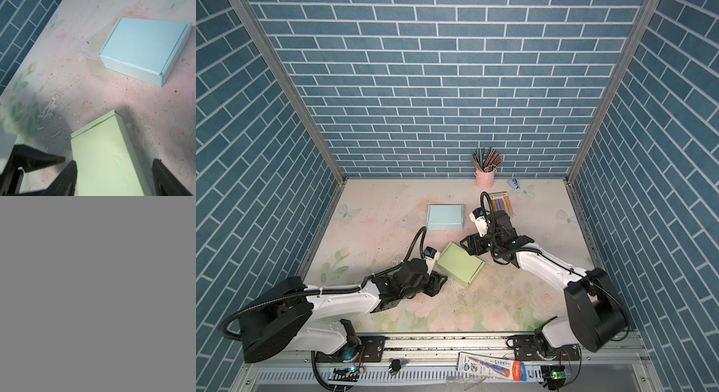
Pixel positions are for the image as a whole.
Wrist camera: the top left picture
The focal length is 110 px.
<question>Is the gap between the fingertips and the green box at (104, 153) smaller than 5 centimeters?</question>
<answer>No</answer>
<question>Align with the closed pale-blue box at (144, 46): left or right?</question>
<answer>right</answer>
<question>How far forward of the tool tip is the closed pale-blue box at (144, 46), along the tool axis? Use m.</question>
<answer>0.173</answer>
